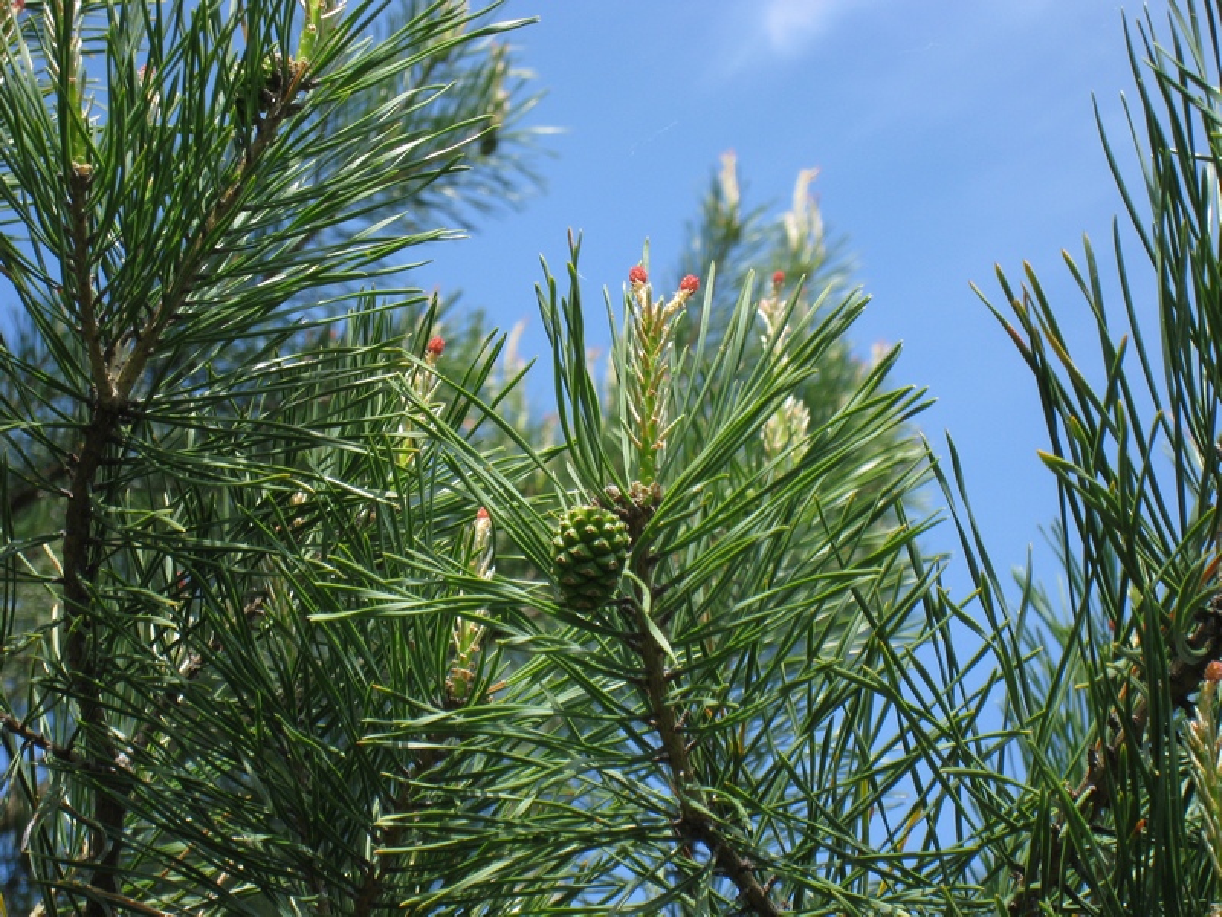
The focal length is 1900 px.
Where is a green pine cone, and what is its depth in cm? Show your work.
Pixel: (588, 557)
Opposite edges: (581, 610), (596, 506)
Apparent size = √((596 - 581)² + (610 - 506)²) = 105 px
True size ≈ 3.3 cm
Distance = focal length × true size / apparent size = 1900 × 3.3 / 105 = 59.7 cm
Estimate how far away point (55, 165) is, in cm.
68.6
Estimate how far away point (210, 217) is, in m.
0.71
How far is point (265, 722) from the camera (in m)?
0.71
